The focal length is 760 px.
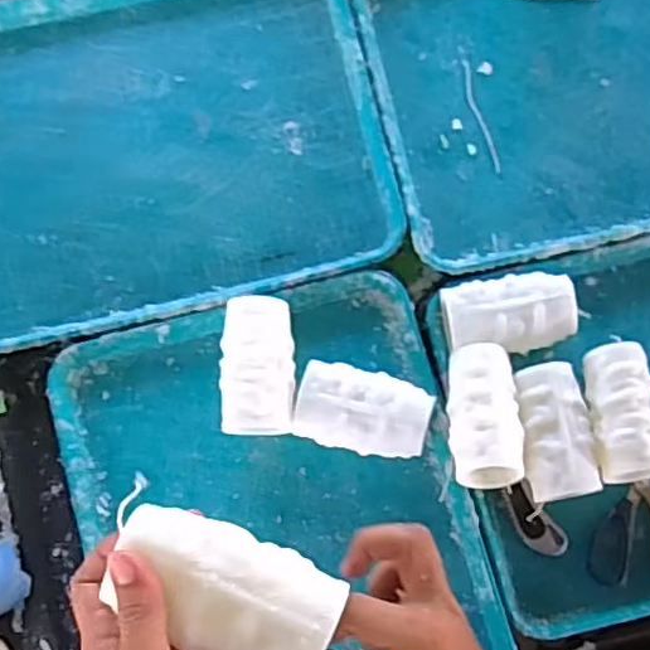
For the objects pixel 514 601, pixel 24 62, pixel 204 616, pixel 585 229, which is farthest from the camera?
pixel 24 62

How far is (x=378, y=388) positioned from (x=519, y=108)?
12.91 inches

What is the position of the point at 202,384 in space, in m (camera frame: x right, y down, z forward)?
(-0.115, 0.060, 0.729)

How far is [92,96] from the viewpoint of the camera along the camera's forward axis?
2.657 feet

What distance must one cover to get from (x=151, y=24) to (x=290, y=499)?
0.496 m

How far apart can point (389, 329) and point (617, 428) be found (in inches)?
9.03

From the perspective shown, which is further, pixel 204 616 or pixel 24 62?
pixel 24 62

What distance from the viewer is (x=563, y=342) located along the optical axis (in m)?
0.719

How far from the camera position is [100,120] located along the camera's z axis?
80.1 cm

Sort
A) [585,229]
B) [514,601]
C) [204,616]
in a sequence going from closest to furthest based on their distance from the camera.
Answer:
[204,616] < [514,601] < [585,229]

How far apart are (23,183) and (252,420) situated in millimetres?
335

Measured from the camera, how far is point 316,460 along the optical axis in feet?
2.289

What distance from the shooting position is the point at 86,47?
2.738 feet

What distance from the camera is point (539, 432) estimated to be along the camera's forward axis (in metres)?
0.652

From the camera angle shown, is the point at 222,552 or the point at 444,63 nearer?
the point at 222,552

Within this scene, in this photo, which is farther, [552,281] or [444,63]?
[444,63]

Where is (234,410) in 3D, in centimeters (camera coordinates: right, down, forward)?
(-7.8, 7.7, 67.0)

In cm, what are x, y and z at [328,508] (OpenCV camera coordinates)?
(0.3, 17.0, 68.4)

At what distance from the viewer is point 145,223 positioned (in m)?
0.767

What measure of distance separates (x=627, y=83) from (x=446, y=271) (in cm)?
27.2

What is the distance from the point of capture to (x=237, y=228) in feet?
2.510

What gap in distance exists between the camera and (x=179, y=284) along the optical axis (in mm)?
759

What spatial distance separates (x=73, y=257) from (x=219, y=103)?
20.7cm
